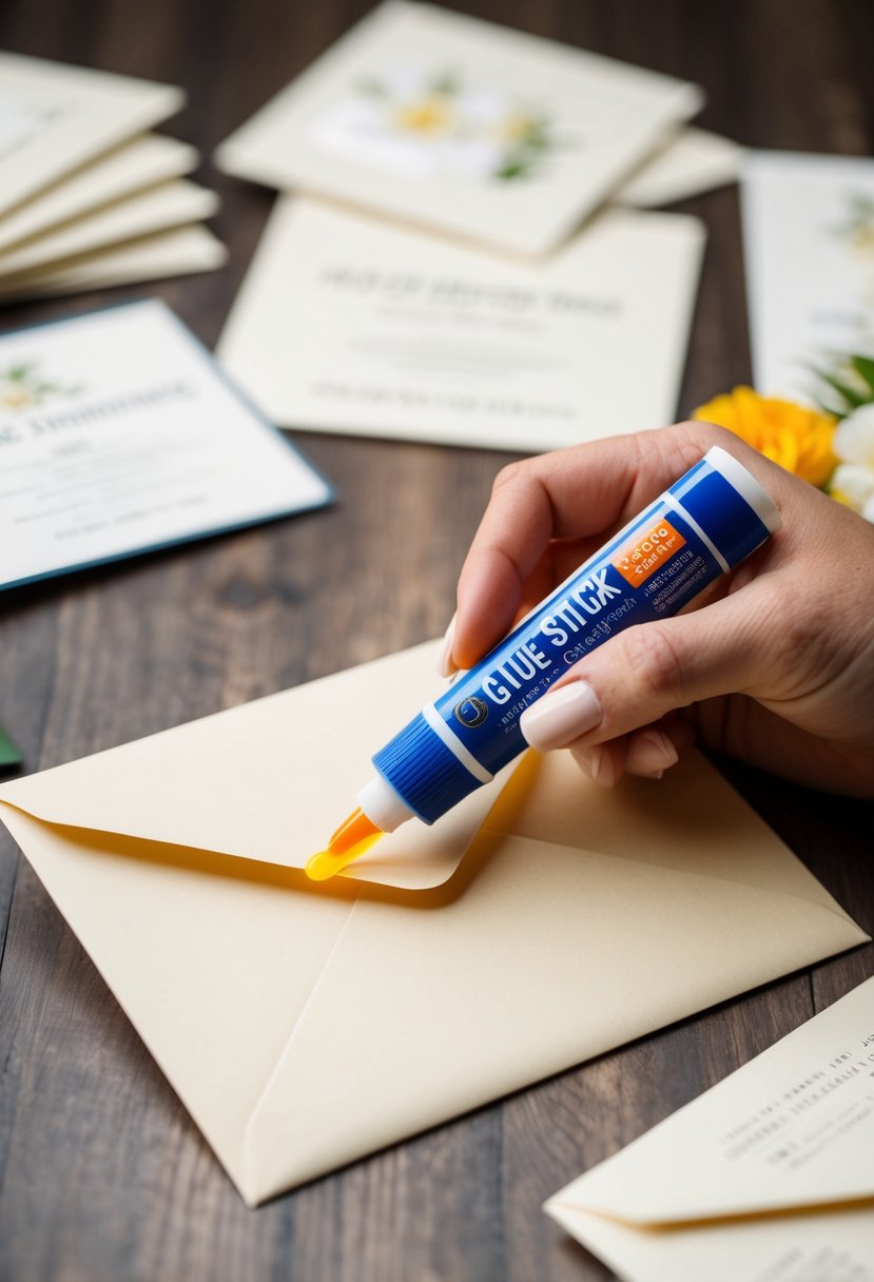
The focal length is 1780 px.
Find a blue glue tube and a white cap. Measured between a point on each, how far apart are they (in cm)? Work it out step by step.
Blue glue tube: pixel (558, 642), depth ~ 35.3 cm
White cap: pixel (744, 486), depth ~ 34.5 cm
Offset in the image plane ~ 4.7 cm
Depth offset = 35.3 - 34.5 = 0.8 cm
Straight-line distance = sqrt(offset in the image plane**2 + depth offset**2) = sqrt(4.7**2 + 0.8**2) = 4.8 cm
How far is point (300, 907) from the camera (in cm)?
35.3
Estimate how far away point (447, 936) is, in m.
0.351
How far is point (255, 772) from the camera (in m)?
0.371
